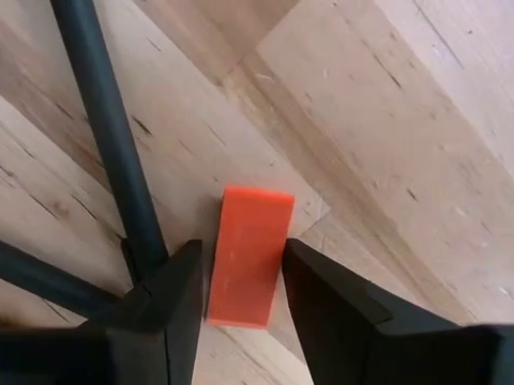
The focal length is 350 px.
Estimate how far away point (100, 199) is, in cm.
9.0
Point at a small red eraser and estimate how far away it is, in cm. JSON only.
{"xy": [257, 209], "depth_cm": 8.7}
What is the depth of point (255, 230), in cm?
8.7
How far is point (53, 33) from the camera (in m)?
0.077
